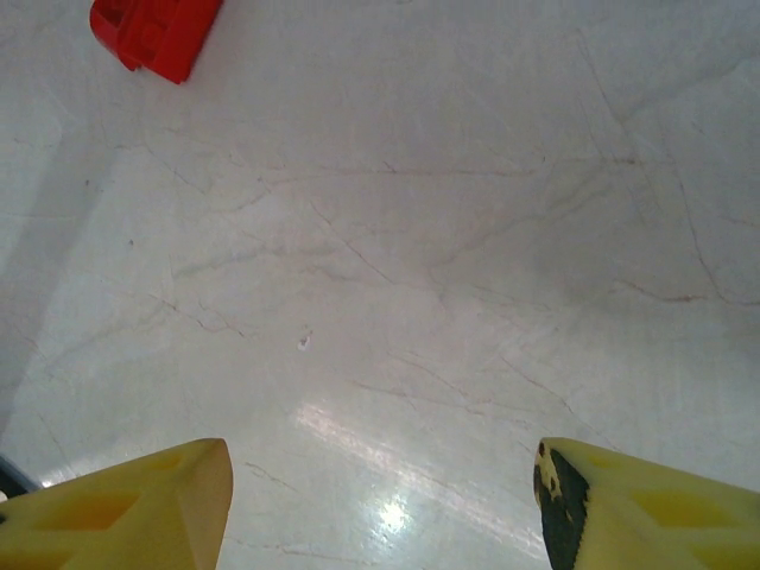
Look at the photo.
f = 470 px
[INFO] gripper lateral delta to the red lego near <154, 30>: 122 millimeters left
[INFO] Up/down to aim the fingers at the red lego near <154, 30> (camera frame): up
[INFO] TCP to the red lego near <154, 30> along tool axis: 218 millimeters
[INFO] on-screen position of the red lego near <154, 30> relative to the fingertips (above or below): above
